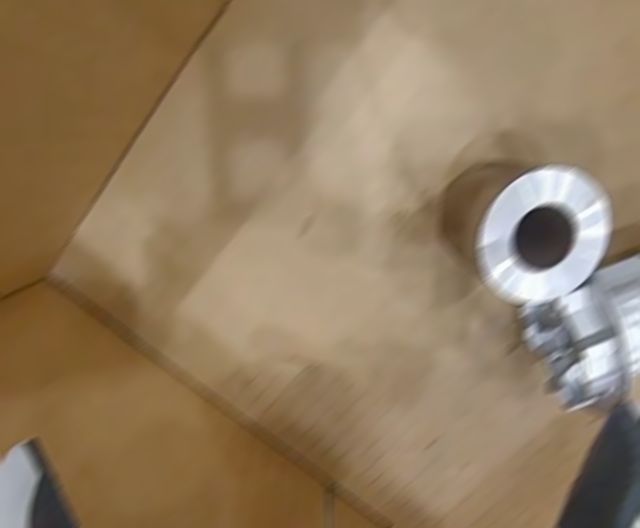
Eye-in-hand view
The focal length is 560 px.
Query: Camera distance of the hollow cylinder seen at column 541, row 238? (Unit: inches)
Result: 8 in
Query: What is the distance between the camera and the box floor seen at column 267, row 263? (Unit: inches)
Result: 9 in
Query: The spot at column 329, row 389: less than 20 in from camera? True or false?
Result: true
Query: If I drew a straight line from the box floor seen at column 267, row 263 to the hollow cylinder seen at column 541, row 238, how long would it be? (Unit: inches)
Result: 4 in
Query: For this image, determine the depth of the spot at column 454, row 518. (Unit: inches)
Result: 10 in
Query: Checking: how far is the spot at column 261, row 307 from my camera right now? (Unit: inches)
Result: 9 in
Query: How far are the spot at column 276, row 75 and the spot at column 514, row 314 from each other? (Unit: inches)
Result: 5 in
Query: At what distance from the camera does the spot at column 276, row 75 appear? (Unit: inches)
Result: 9 in
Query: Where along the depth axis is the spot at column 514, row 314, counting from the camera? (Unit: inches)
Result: 9 in
